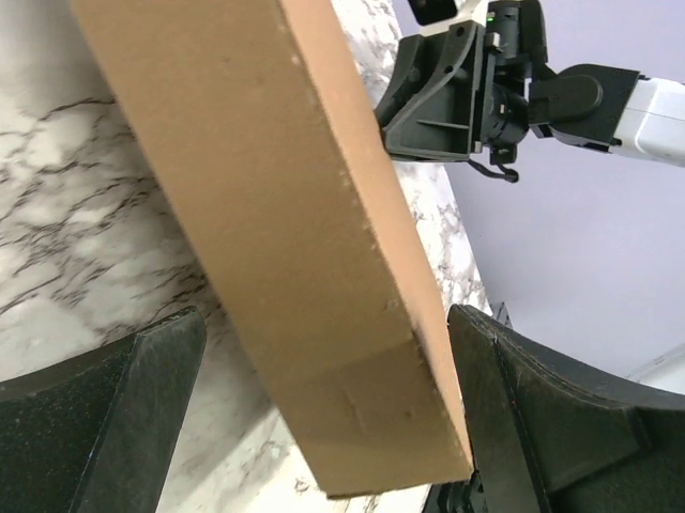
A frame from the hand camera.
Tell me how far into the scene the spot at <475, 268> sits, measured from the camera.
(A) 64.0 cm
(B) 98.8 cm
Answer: A
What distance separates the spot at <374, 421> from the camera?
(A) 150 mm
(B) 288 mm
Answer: A
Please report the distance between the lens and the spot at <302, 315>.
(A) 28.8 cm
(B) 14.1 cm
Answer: B
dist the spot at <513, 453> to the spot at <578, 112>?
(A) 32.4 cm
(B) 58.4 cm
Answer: A
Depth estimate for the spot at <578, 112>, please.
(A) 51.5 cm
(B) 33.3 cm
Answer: B
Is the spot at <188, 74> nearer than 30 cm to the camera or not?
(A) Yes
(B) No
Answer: A
